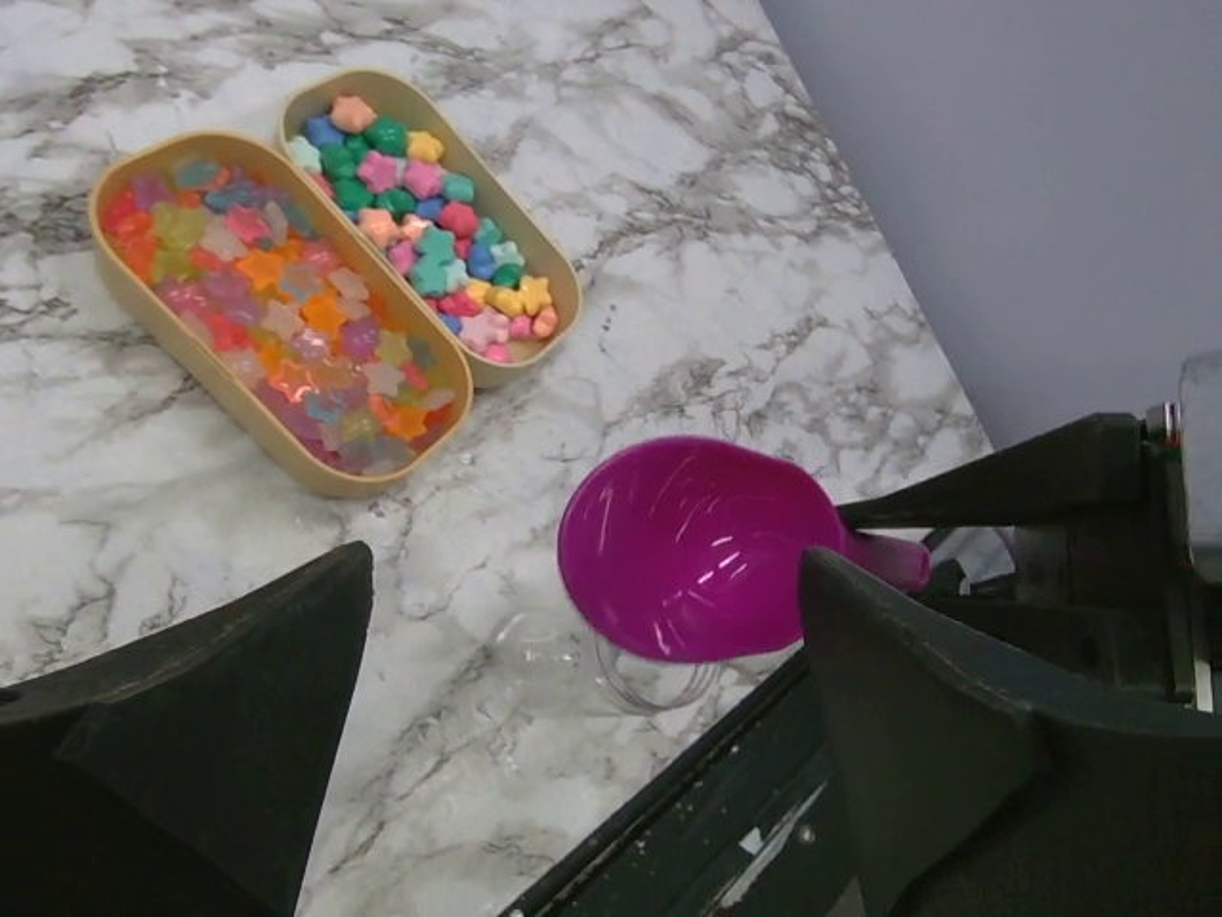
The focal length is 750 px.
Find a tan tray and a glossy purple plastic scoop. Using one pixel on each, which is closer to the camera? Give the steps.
Tan tray: at (226, 148), depth: about 36.8 cm
Glossy purple plastic scoop: at (690, 530), depth: about 21.4 cm
Comparison: 21.4 < 36.8
Closer to the camera: glossy purple plastic scoop
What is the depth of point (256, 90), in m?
0.426
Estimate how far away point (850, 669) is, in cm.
11.5
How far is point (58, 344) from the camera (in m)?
0.337
